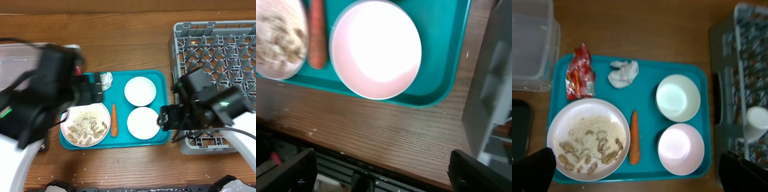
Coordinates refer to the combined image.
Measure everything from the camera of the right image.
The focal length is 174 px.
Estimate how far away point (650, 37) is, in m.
0.504
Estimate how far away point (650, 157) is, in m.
0.439
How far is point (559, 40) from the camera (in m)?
0.439
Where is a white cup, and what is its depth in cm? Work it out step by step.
Position in the image: (758, 122)
Edge pixels: (759, 106), (759, 138)
Size in the image = 138 − 106 = 32 px
Physical size ≈ 7.9 cm
Distance from the camera = focal length × physical size / size in the image = 174 × 7.9 / 32 = 43.0 cm
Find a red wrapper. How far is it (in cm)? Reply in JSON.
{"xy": [581, 73], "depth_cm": 41.4}
